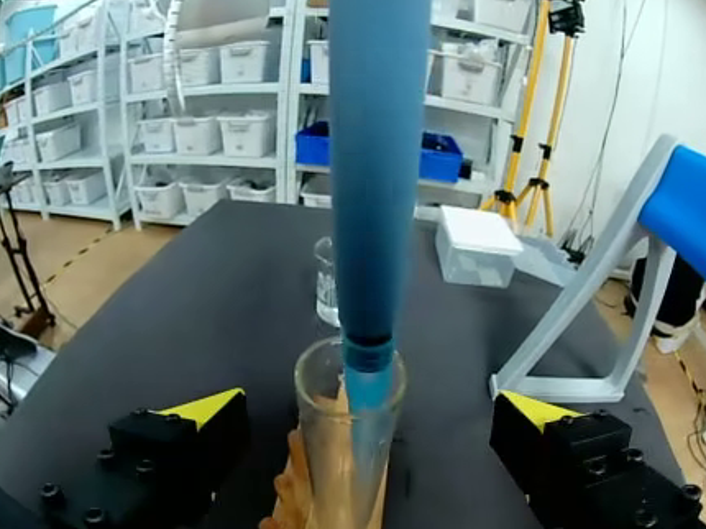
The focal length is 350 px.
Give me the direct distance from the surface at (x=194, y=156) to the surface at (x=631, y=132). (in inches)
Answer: Approx. 115.6 in.
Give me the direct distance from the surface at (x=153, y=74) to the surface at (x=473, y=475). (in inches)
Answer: Approx. 91.4 in.
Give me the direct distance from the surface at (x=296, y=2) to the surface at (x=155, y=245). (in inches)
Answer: Approx. 65.9 in.
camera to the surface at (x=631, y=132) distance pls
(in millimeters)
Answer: Approx. 1751 mm.
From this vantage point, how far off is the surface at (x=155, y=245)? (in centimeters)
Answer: Approx. 201.0 cm.
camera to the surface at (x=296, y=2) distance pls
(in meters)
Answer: Approx. 1.346 m.
